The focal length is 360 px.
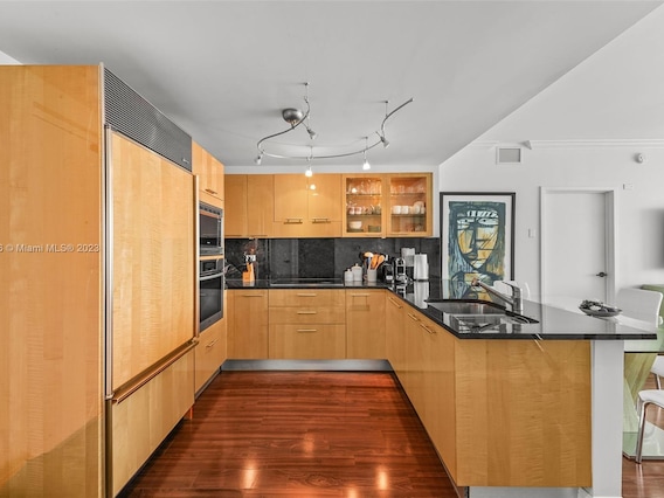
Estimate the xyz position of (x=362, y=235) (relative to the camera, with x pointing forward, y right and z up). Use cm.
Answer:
(427, 36, 16)

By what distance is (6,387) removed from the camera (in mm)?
1551

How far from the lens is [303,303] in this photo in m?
3.81

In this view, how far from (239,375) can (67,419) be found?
7.42ft

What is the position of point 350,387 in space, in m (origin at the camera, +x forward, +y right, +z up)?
(3.40, 0.17, -1.29)

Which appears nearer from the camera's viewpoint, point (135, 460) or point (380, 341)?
point (135, 460)

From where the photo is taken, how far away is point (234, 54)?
1857mm

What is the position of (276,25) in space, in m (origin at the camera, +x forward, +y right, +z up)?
(1.62, -0.25, 1.00)

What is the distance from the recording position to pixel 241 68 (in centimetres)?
200

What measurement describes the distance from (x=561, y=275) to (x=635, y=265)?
2.77 feet

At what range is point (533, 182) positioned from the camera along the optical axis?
175 inches

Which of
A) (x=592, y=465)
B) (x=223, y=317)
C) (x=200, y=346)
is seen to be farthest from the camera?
(x=223, y=317)

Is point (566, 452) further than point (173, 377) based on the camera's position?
No

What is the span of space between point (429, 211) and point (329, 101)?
222cm

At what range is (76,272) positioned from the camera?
1.57 m

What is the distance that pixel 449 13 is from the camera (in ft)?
5.11

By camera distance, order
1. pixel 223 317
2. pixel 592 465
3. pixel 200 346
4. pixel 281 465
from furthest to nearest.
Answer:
1. pixel 223 317
2. pixel 200 346
3. pixel 281 465
4. pixel 592 465

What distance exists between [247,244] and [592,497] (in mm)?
3786

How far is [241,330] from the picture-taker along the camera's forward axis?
381cm

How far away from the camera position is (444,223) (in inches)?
176

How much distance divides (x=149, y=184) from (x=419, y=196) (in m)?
3.16

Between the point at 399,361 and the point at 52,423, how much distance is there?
2413 mm
